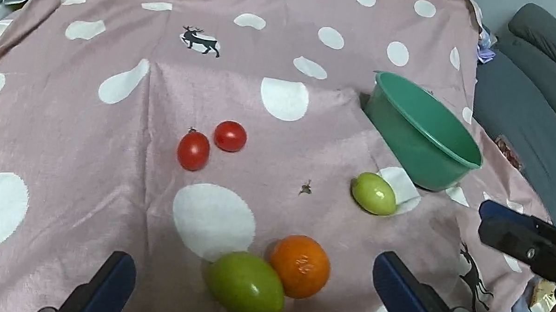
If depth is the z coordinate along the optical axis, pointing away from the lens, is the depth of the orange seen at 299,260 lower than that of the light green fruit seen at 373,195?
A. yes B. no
A
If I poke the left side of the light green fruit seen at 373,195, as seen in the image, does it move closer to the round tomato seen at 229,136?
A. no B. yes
A
